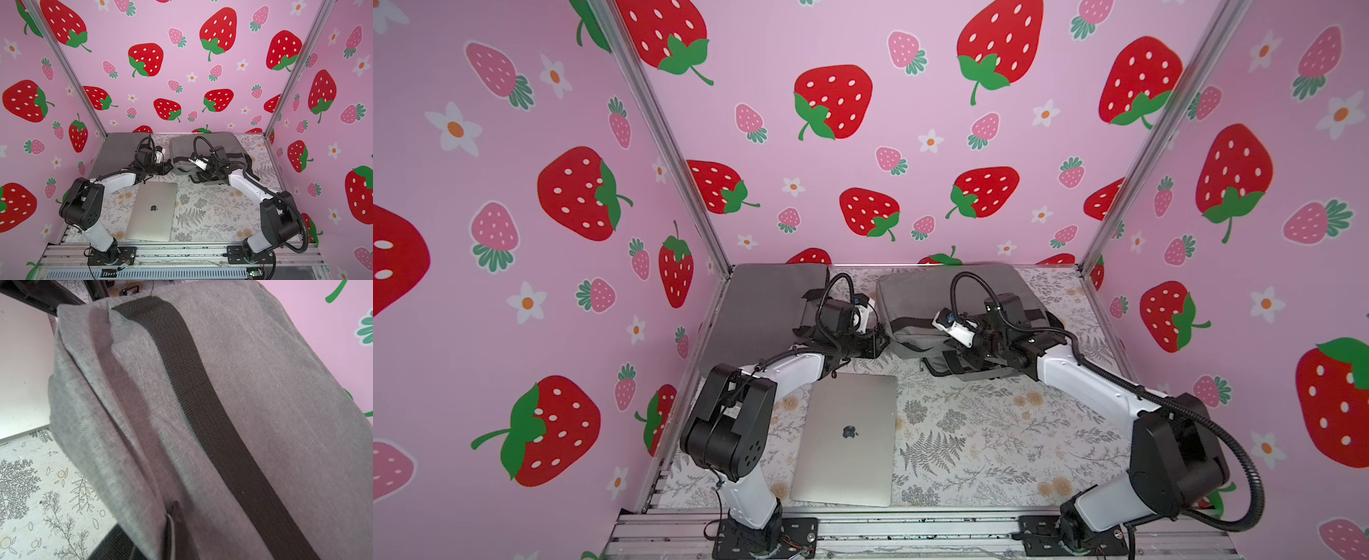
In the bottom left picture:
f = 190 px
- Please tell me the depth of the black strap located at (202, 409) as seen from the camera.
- 5.0 inches.
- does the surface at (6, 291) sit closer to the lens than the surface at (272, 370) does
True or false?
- True.
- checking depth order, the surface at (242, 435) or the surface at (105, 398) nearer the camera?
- The surface at (105, 398).
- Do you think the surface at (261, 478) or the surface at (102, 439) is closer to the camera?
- The surface at (102, 439).
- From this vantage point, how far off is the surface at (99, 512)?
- 8.1 inches.
